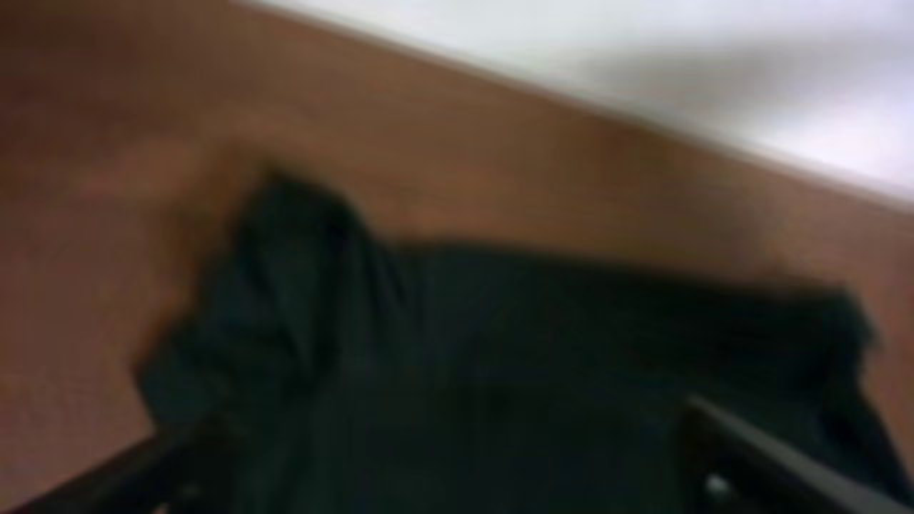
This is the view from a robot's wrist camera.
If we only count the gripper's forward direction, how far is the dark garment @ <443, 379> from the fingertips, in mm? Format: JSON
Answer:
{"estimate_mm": 142}
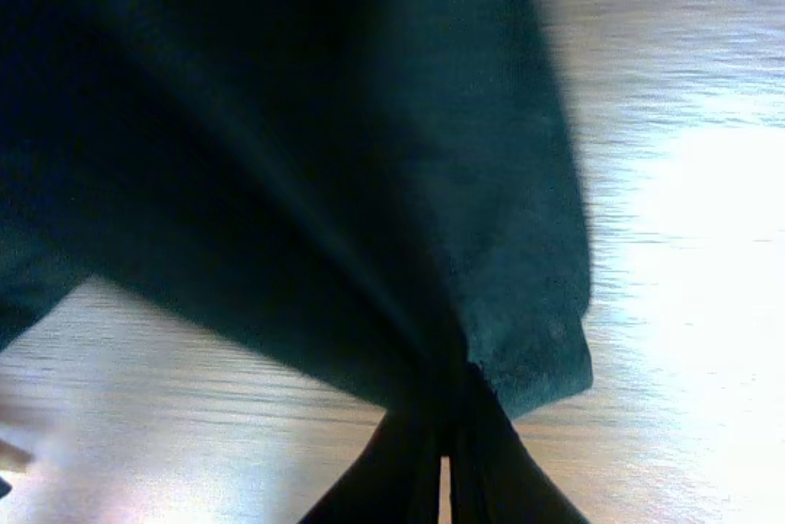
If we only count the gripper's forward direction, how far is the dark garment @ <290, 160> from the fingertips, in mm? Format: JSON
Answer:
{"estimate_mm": 16}
